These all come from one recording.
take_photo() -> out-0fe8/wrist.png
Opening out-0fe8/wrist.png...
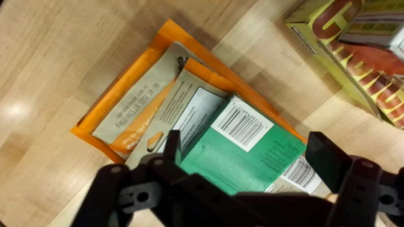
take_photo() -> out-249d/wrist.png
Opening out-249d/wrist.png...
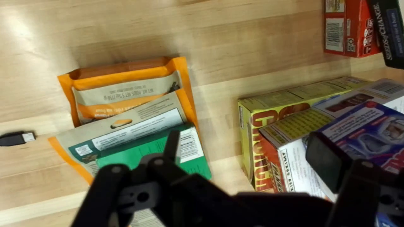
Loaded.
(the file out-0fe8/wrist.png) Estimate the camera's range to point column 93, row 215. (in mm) 80
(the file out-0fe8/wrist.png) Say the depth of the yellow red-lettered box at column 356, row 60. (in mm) 190
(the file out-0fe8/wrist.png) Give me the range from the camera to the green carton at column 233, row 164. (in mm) 220
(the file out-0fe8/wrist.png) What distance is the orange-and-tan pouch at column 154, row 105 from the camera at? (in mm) 209
